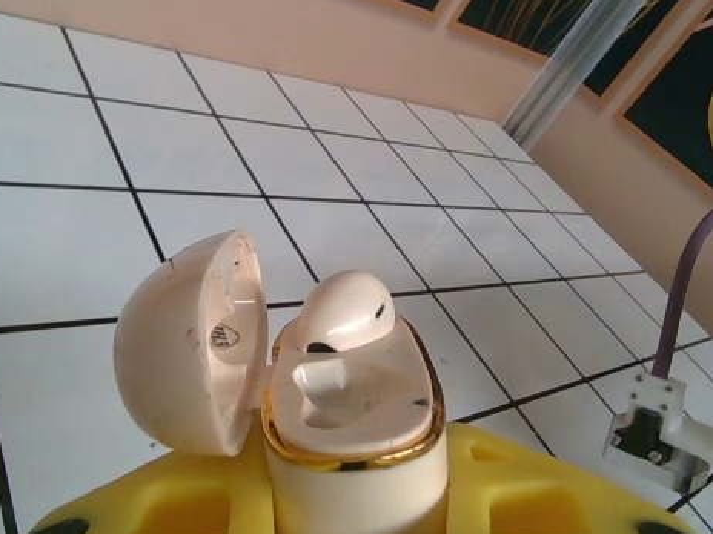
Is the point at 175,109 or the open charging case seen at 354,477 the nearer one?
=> open charging case seen at 354,477
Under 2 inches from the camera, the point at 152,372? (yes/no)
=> no
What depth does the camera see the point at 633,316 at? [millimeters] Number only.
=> 613
